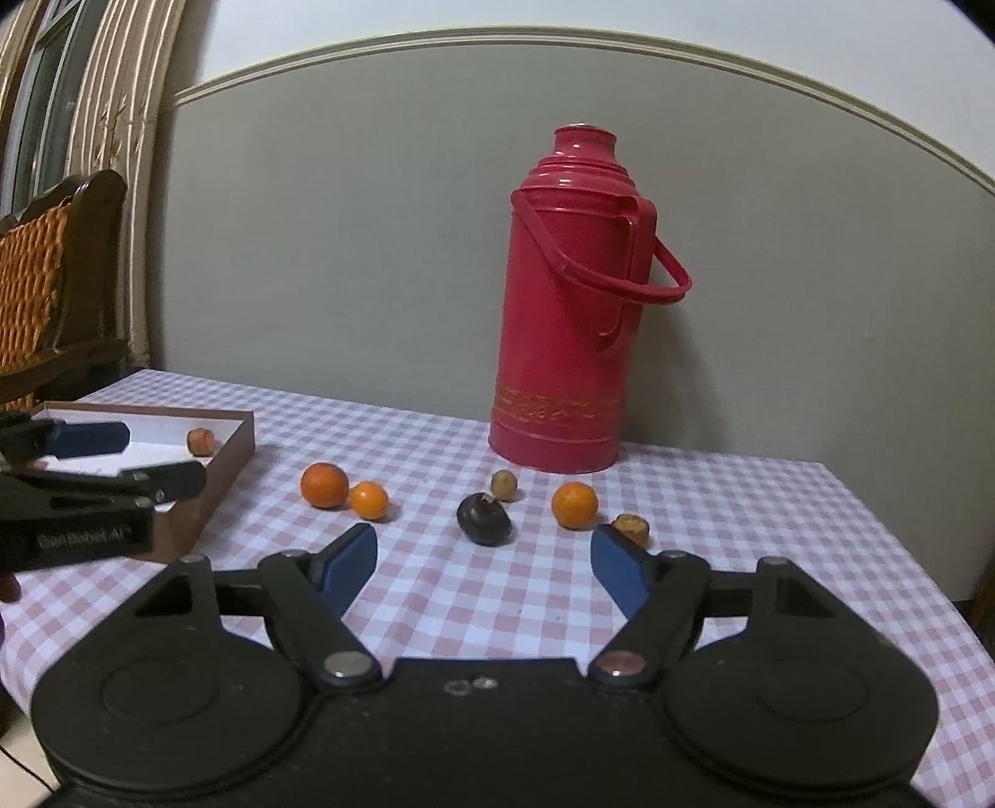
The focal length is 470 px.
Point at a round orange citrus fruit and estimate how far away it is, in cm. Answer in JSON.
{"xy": [323, 481], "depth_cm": 36.4}
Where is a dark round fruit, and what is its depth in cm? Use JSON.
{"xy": [482, 517], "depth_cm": 34.4}
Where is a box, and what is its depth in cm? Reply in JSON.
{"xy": [160, 430], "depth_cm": 42.5}
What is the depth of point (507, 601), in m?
0.288
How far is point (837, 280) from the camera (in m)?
0.485
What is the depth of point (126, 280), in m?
0.655
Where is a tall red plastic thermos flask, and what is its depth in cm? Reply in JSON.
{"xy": [582, 248], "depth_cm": 41.1}
